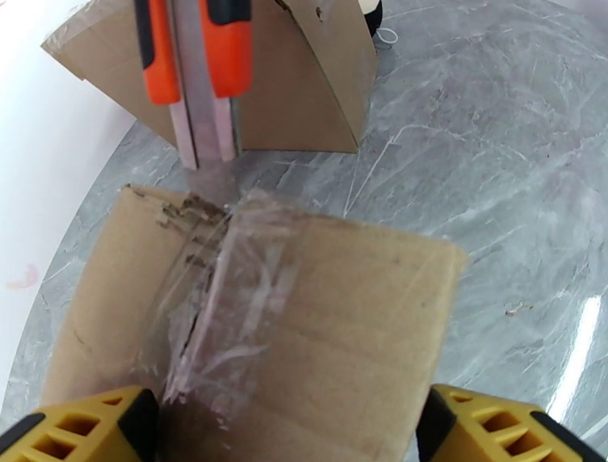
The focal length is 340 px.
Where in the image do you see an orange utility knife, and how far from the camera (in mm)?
(216, 59), 72 mm

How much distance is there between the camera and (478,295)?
0.694 ft

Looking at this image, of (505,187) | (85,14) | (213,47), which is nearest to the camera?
(213,47)

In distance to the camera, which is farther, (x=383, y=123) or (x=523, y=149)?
(x=383, y=123)

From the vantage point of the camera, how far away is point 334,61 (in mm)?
222

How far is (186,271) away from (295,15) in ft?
0.497

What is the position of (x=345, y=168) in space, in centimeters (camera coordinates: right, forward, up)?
(3.7, 29.5, 5.5)

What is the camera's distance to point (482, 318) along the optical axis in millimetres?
204

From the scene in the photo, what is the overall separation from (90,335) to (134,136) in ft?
1.437

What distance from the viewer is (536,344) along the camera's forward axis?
0.180m

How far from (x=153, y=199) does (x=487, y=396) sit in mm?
131

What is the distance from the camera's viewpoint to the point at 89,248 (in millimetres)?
388

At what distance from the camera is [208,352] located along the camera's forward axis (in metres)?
0.087

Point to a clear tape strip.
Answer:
(233, 285)

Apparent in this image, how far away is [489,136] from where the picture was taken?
0.257 metres

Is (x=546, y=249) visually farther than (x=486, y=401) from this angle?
Yes

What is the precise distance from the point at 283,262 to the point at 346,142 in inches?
8.53

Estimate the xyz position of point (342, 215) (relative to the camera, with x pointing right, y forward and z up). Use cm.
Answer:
(3.1, 27.6, 1.3)

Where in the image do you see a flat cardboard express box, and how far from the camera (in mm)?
(337, 325), 80 mm

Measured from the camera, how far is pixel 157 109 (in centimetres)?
29.7
